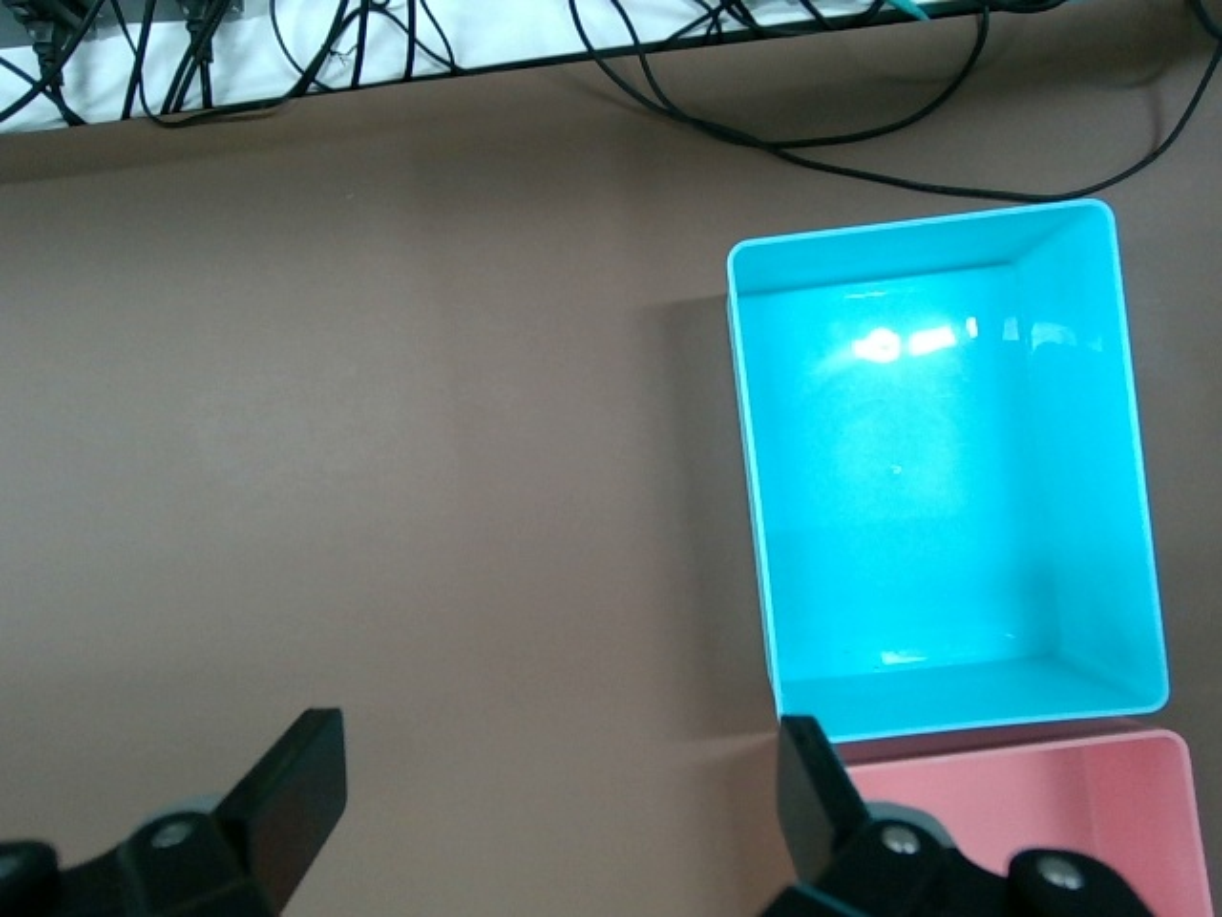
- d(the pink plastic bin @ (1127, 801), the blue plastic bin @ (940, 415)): 0.30 meters
